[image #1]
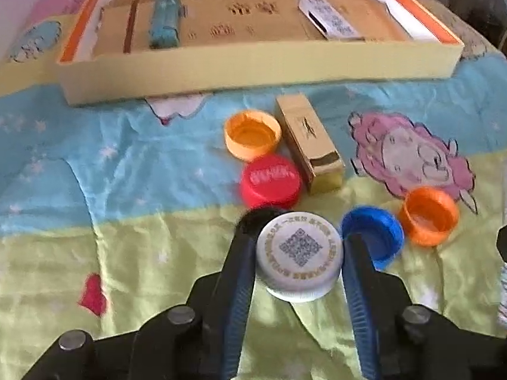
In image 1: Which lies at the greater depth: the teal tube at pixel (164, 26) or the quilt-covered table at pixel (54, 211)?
teal tube

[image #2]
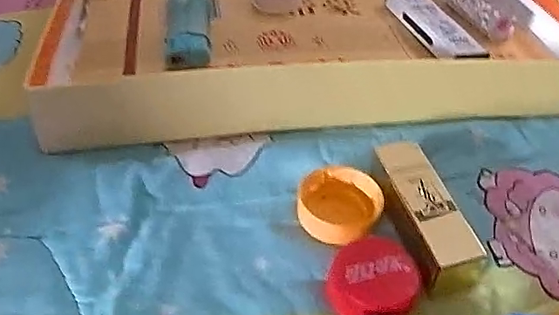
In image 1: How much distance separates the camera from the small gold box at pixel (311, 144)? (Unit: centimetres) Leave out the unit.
19.0

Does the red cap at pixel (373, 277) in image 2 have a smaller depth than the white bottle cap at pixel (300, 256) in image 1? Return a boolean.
false

